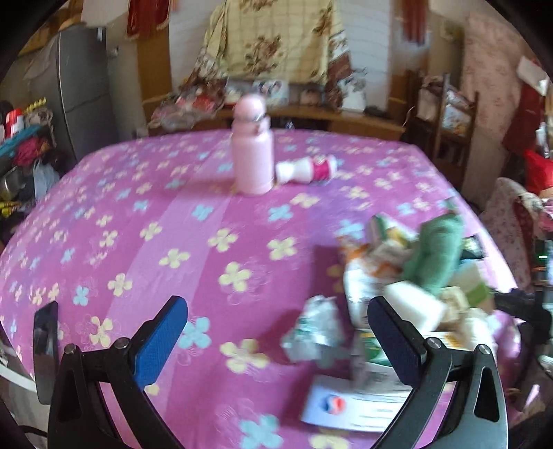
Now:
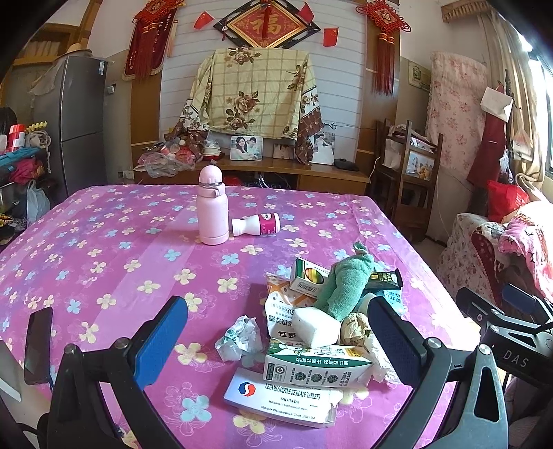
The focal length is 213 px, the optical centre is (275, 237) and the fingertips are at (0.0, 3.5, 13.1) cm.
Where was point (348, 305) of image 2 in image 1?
[441, 280]
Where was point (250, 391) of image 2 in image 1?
[339, 407]
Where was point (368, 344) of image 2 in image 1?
[466, 330]
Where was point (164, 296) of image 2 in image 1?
[197, 271]
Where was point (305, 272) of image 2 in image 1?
[387, 234]
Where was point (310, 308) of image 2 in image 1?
[405, 284]
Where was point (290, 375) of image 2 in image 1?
[391, 382]
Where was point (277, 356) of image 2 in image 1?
[381, 362]
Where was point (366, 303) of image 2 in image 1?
[468, 276]
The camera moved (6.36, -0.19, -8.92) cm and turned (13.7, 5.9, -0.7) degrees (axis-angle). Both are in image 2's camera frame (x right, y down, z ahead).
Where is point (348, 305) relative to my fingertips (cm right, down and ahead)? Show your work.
Match in image 1: (441, 280)
Lens distortion: too large to triangulate
Estimated depth ≈ 25.9 cm
Right of the camera ≈ 9.5 cm
Down from the camera ≈ 9.1 cm
Offset = (right, down, depth) − fingertips = (9.5, 9.1, 25.9) − (0.0, 3.5, 13.1) = (9.5, 5.6, 12.8) cm
Between the fingers? no
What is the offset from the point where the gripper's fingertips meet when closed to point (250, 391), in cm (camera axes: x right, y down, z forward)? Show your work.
Match in image 1: (339, 407)
Lens distortion: too large to triangulate
Estimated depth ≈ 18.2 cm
Right of the camera ≈ -2.7 cm
Down from the camera ≈ 16.4 cm
Offset = (right, down, depth) − fingertips = (-2.7, 16.4, 18.2) − (0.0, 3.5, 13.1) = (-2.7, 12.9, 5.1) cm
Between the fingers? no
